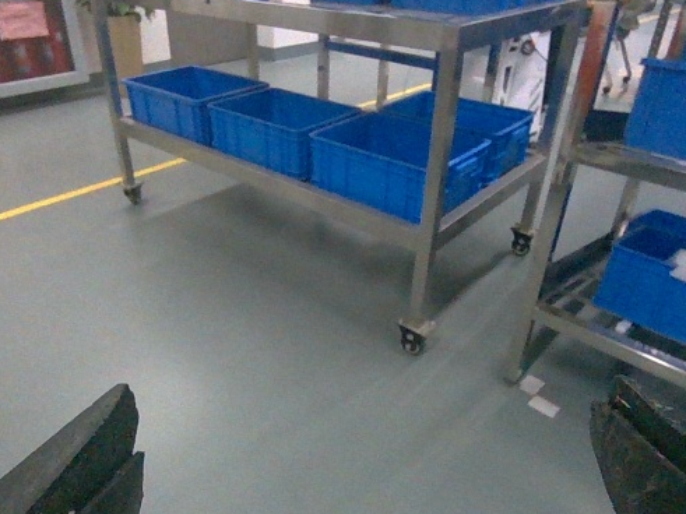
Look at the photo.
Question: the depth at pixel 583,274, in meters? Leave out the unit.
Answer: 1.64

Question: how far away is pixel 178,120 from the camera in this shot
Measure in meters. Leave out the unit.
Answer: 2.02

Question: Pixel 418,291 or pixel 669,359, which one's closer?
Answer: pixel 669,359

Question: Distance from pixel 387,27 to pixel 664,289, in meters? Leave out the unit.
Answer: 0.87

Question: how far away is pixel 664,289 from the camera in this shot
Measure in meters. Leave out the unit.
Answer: 1.30

